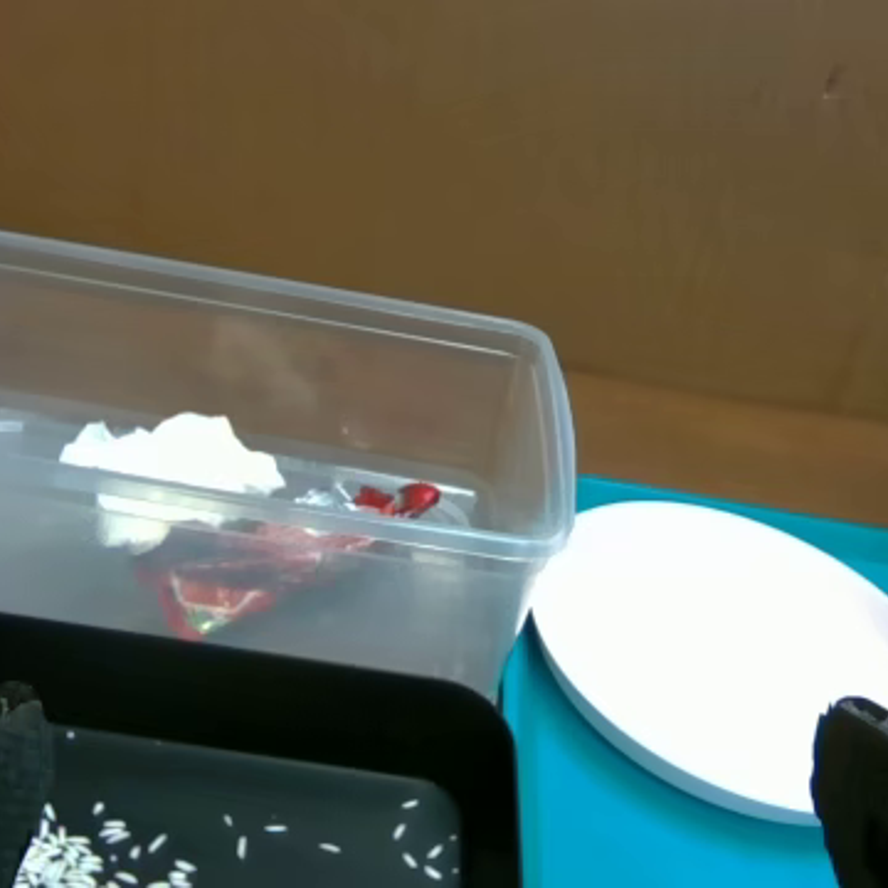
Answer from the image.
how far in front of the tool tip is the black tray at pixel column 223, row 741, along the approach
Report lengths in millimetres.
132 millimeters
how far in front of the tool tip is the small plate at pixel column 716, row 630, along the approach
Report lengths in millimetres.
224 millimeters
I'm aiming for the small plate at pixel column 716, row 630: left or right from here?
right
Is the black tray sitting left or right of the fingertips?
left
